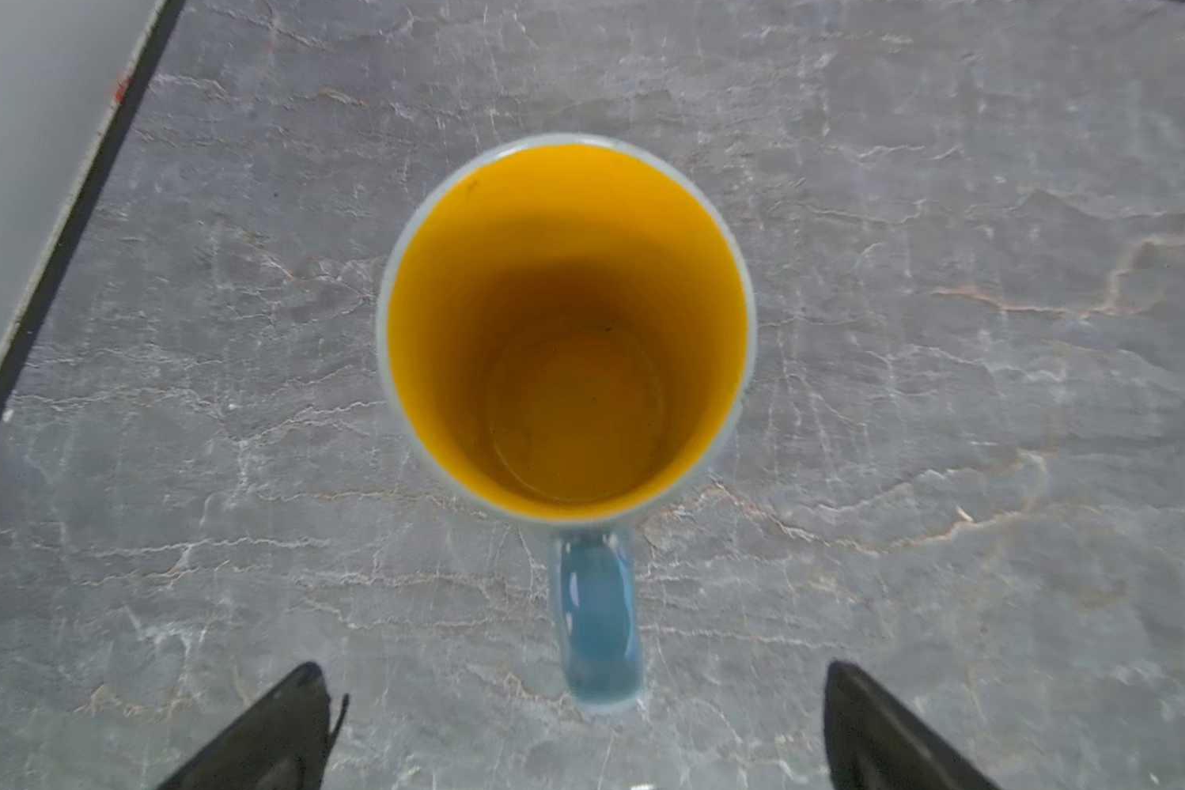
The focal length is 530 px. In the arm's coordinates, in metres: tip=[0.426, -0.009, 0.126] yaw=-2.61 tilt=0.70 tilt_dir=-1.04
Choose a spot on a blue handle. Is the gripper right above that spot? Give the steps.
Blue handle: at (597, 623)
Where the gripper would land: (580, 651)
Offset right in the image ≈ 0.004 m
Offset up in the image ≈ 0.005 m
Image right, in the arm's axes = (cos(yaw), sin(yaw)) = (cos(-2.61), sin(-2.61)) = (-0.862, -0.507)
Image up, in the arm's axes = (-sin(yaw), cos(yaw)) = (0.507, -0.862)
Move = offset right × image right + offset up × image up = 0.004 × (-0.862, -0.507) + 0.005 × (0.507, -0.862) = (-0.001, -0.006) m
New position = tip + move = (0.426, -0.009) + (-0.001, -0.006) = (0.425, -0.015) m
Length of the move = √((-0.001)² + (-0.006)²) = 0.006 m
Lined up (within 0.02 m)? 0.006 < 0.02, so yes
